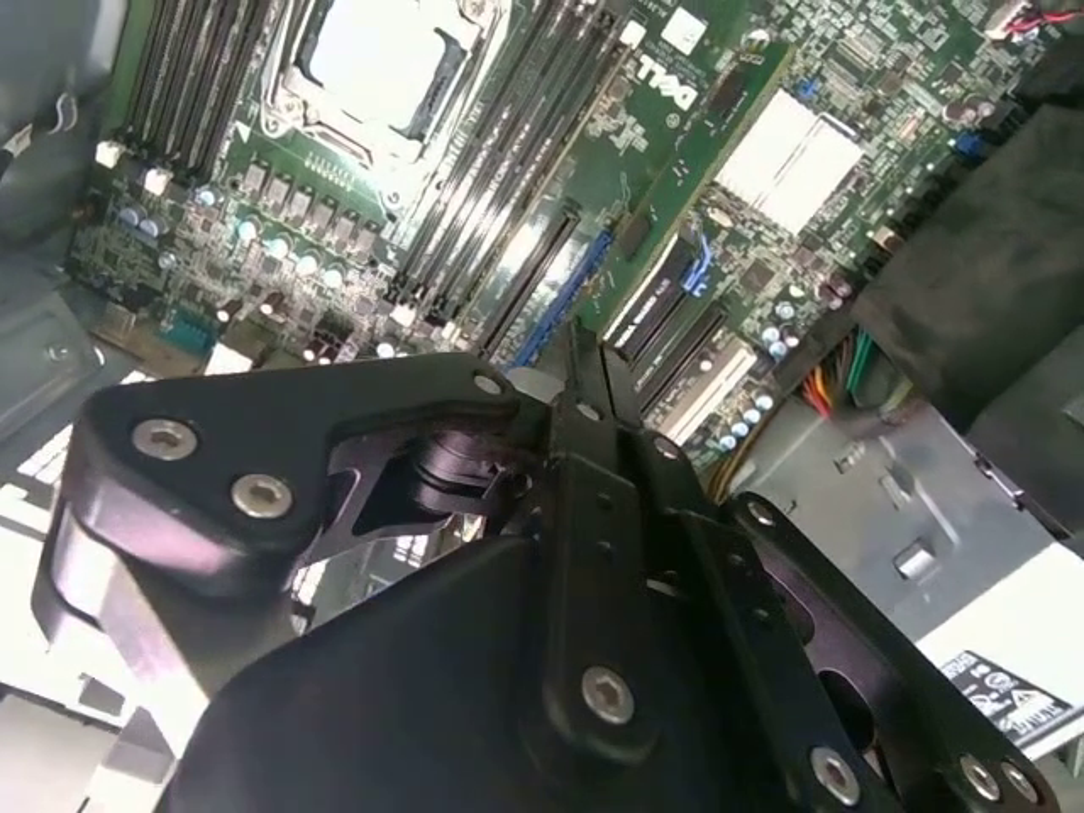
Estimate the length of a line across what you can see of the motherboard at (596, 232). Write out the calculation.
Physical size ≈ 36.2 cm
Edge pixels: (77, 232), (896, 232)
Size in the image = 896 − 77 = 819 px
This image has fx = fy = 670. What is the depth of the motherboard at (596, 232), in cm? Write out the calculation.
Distance from the camera = focal length × physical size / size in the image = 670 × 36.2 / 819 = 29.6 cm
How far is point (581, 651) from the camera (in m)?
0.07
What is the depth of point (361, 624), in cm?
6.9
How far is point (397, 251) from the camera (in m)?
0.30
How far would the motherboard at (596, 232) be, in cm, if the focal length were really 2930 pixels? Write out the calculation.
Distance from the camera = focal length × physical size / size in the image = 2930 × 36.2 / 819 = 129.5 cm
